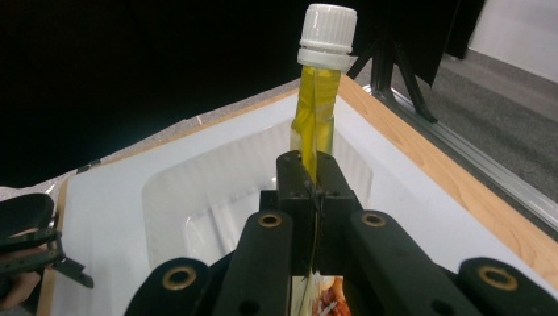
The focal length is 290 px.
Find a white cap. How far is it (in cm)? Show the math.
Position in the image: (330, 21)
Endpoints: (303, 32), (352, 40)
Apparent size = sqrt((352 - 303)^2 + (40 - 32)^2) = 50 px
Physical size ≈ 1.8 cm
Distance from the camera = focal length * physical size / apparent size = 290 * 1.8 / 50 = 10.4 cm
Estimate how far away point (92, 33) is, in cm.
99.2
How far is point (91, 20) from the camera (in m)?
0.97
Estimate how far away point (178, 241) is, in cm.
36.4
